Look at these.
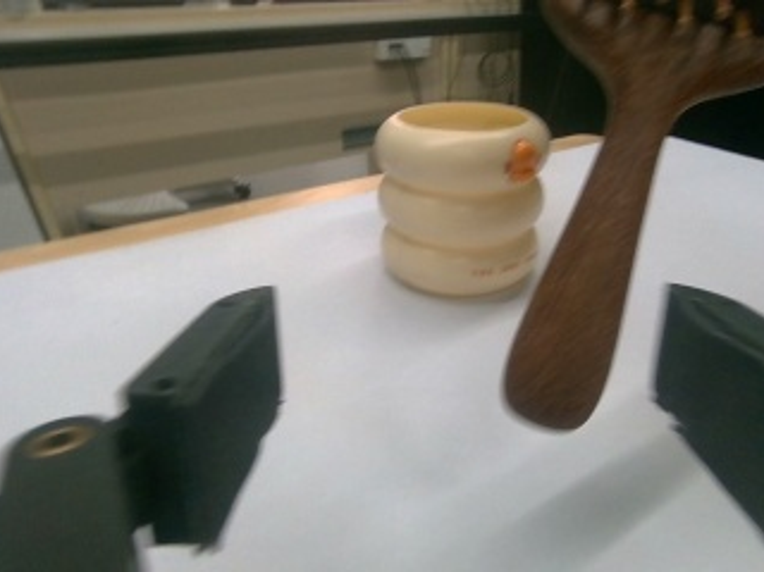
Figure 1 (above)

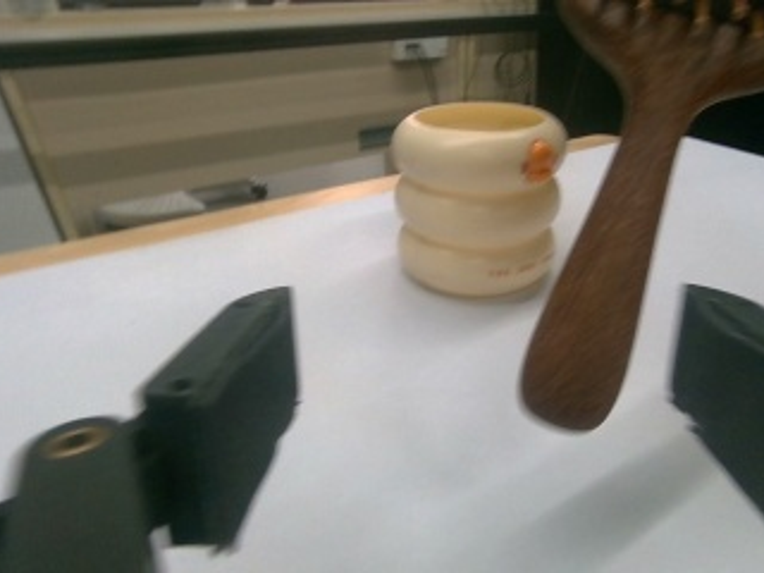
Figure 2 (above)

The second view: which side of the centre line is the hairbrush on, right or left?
Right
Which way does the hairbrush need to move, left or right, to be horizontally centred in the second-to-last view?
Left
